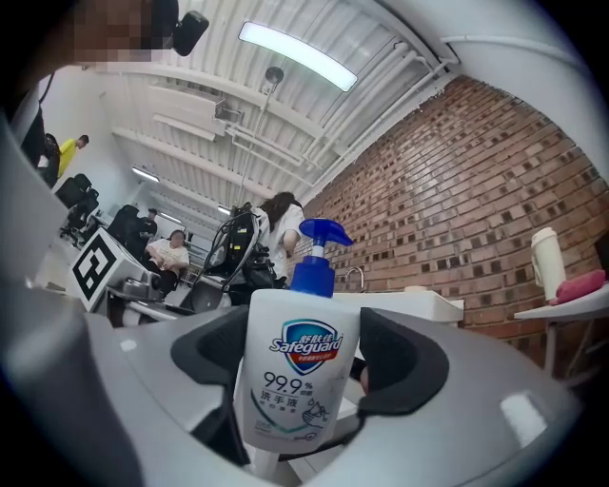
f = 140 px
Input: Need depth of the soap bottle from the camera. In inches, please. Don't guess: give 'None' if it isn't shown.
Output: 2.3 inches
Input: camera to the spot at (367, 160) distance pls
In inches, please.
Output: 50.6 inches
